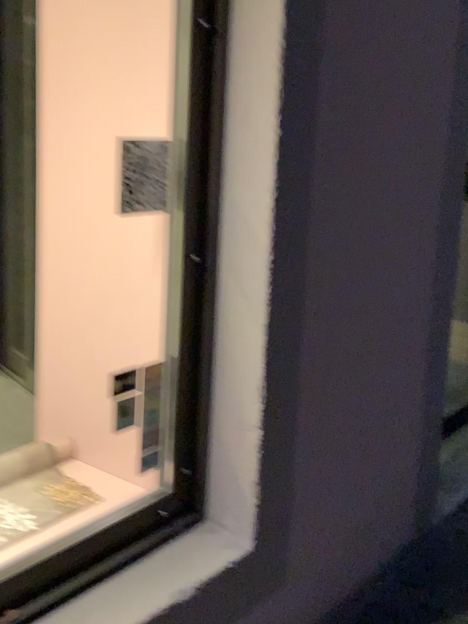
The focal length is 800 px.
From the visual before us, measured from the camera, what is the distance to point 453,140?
226 cm

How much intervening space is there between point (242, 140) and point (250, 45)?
189 mm

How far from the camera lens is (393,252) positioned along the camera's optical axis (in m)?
2.07

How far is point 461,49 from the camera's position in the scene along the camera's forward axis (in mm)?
2191

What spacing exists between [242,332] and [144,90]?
570 millimetres

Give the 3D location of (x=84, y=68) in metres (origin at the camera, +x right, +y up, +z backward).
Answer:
(-0.34, 0.55, -1.79)

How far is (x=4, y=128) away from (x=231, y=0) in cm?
301

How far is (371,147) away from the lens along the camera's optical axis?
73.6 inches

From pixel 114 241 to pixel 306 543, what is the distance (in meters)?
0.85

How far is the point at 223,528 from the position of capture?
6.00 ft

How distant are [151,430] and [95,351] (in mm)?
227

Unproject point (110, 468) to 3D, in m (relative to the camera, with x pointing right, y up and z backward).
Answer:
(-0.30, -0.37, -1.97)

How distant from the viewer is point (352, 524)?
7.01 feet

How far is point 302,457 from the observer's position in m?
1.88

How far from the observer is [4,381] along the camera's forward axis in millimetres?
3994

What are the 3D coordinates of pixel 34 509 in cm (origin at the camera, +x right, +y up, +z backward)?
(-42, -41, -172)

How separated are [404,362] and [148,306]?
0.78m

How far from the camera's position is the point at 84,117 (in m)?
1.81
